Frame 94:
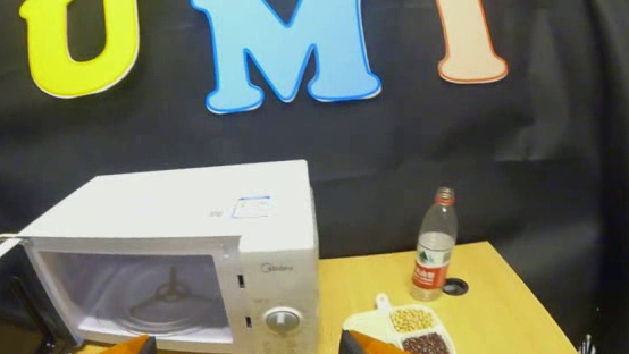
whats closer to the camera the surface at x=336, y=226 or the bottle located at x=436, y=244 the bottle located at x=436, y=244
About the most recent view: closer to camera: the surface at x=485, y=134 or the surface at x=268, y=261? the surface at x=268, y=261
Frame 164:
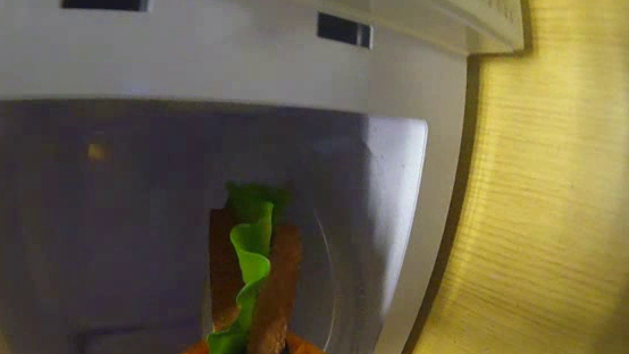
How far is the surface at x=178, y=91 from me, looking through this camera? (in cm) 8.7 cm
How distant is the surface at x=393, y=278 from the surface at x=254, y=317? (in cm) 9.9 cm
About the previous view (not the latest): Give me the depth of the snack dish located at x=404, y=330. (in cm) 51.4 cm
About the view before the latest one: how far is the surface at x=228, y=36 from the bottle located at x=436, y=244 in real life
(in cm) 55.9 cm
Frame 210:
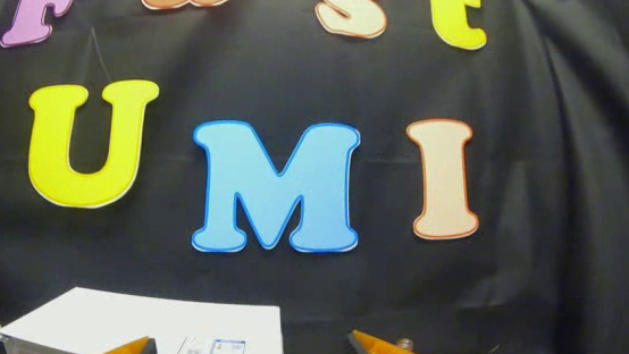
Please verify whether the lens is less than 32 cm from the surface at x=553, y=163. no
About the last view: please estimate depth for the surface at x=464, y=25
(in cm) 84.9 cm
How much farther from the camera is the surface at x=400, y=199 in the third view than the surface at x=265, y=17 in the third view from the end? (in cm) 14.8 cm
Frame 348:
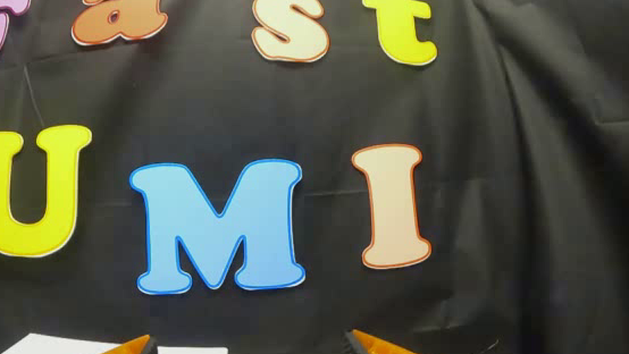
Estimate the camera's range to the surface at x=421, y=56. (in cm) 85.0 cm
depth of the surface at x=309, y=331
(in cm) 70.3 cm
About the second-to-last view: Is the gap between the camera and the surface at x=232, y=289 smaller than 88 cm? yes
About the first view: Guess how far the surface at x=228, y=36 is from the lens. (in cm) 62.9 cm
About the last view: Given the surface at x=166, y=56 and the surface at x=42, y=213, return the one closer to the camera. the surface at x=42, y=213
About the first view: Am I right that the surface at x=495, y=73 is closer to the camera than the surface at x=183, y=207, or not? no
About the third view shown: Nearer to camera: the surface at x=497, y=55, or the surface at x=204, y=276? the surface at x=204, y=276
